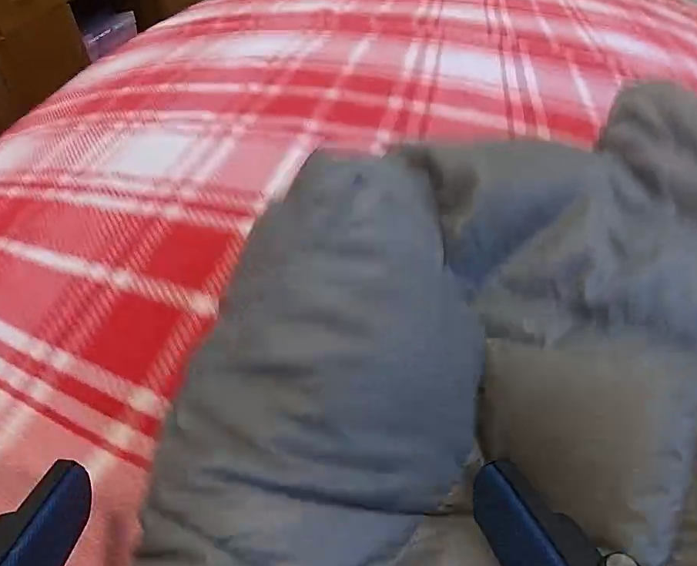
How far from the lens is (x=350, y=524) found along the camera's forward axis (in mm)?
91

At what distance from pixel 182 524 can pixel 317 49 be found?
0.36 meters

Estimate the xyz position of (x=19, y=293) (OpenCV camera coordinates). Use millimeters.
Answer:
(-146, 2, 180)

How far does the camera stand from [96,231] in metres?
0.21

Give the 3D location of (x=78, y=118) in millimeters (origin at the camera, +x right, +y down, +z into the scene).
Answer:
(-198, -130, 308)

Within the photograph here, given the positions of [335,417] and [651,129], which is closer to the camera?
[335,417]

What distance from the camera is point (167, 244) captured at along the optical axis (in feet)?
0.65

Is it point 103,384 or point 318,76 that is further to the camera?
point 318,76

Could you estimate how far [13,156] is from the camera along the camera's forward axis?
281mm

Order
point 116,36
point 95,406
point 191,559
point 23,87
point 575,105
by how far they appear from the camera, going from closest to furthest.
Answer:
point 191,559 < point 95,406 < point 575,105 < point 23,87 < point 116,36

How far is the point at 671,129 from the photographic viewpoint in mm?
157

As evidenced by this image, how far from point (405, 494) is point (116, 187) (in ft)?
0.70

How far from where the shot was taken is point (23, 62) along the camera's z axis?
43.03 inches

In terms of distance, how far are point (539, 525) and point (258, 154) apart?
216 millimetres

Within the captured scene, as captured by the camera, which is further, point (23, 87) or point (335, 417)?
point (23, 87)

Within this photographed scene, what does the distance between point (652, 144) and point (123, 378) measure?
216mm

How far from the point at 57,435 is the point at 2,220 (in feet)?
0.54

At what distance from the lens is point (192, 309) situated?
0.17 meters

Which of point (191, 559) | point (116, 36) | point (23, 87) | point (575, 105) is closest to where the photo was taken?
point (191, 559)

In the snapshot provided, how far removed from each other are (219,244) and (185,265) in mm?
17

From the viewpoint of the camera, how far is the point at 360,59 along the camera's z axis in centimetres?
33.1

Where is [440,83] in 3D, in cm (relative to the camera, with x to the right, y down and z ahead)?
(6.4, -13.2, 29.7)

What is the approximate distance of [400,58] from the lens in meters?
0.33
